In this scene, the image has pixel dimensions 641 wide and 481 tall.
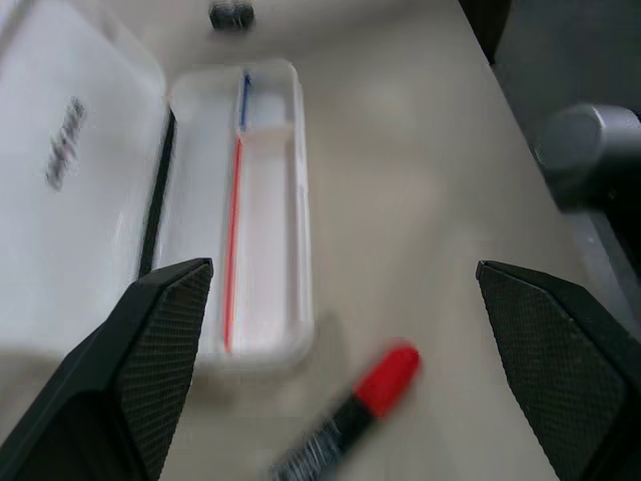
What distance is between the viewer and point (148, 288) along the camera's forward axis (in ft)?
0.24

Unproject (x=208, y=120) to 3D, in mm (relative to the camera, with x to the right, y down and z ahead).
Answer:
(-74, -81, 263)

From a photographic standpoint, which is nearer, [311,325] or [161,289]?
[161,289]

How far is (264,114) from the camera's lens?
25.8cm

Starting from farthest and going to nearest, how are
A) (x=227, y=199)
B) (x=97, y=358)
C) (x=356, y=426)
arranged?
(x=227, y=199) > (x=356, y=426) > (x=97, y=358)

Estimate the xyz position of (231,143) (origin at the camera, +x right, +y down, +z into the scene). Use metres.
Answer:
(-0.057, -0.063, 0.252)

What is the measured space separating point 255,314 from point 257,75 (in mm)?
169

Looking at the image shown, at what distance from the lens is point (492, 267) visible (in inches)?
3.75

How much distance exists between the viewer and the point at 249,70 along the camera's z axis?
276 mm

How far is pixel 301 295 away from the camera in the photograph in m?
0.20

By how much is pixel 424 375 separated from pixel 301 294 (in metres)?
0.07

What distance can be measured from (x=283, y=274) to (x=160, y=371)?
0.14 meters

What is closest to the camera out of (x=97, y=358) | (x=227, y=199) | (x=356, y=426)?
(x=97, y=358)

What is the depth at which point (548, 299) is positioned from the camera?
2.84 inches

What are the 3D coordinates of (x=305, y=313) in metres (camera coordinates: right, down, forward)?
(-0.007, 0.035, 0.194)

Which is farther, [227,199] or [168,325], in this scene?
[227,199]

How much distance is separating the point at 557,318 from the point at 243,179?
0.646 feet

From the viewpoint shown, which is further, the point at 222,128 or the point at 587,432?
the point at 222,128

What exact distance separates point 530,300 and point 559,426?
0.075 feet

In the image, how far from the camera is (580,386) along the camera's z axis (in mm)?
64

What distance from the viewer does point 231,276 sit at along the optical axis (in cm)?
21.2

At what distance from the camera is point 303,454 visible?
167mm
